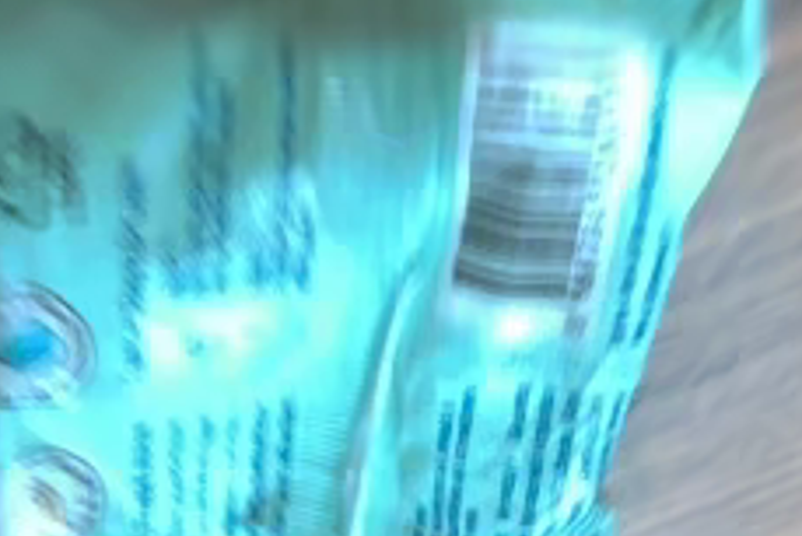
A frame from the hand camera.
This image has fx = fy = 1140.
1. If you cut the photo vertically between the teal packet near (x=320, y=131) and the black barcode, would the black barcode be on the left-hand piece?
no
2. Does nudging the black barcode on its left side, as the camera sees it, move it closer or farther, relative to the teal packet near (x=320, y=131)?
farther
